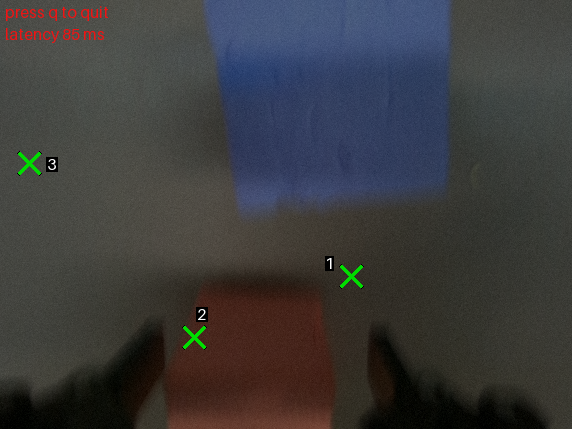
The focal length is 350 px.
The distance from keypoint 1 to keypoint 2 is 81 millimeters.
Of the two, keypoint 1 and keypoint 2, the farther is keypoint 1.
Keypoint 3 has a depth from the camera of 155 millimeters.
